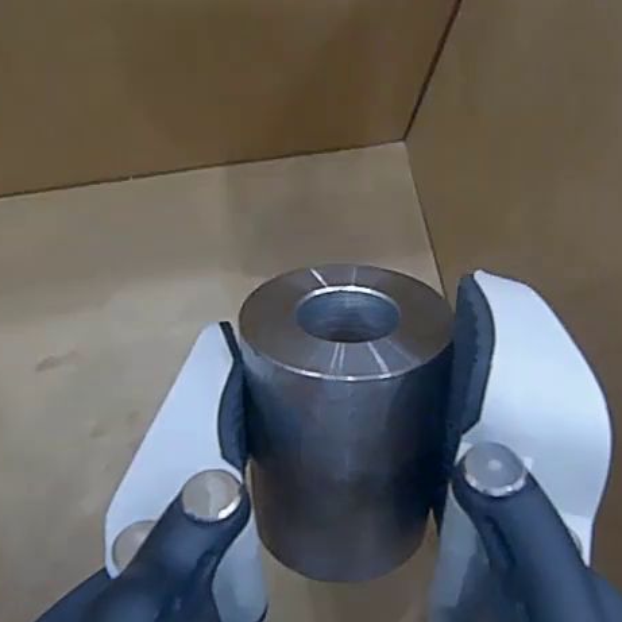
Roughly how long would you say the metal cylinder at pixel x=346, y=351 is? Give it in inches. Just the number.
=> 2.2
